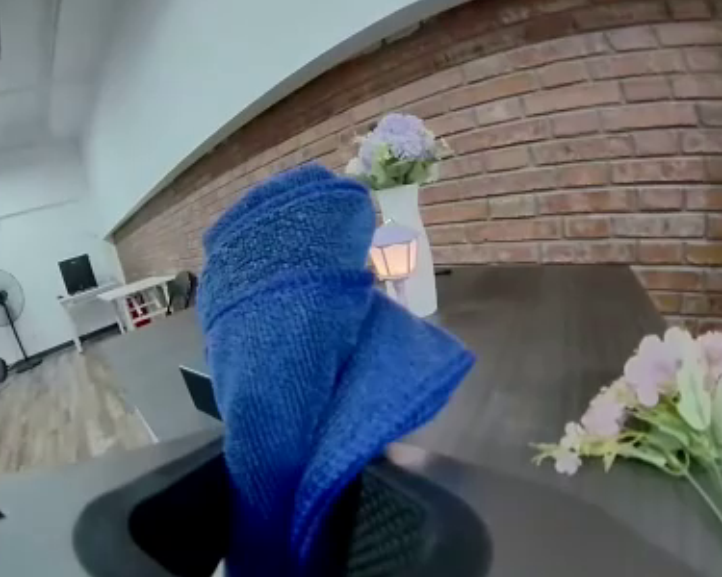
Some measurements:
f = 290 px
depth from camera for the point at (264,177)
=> About 115.8 centimeters
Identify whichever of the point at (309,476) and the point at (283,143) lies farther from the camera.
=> The point at (283,143)
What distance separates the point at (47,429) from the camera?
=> About 118.6 centimeters
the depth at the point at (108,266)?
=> About 315.4 centimeters
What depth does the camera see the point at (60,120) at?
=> About 208.5 centimeters
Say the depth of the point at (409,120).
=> About 40.5 centimeters
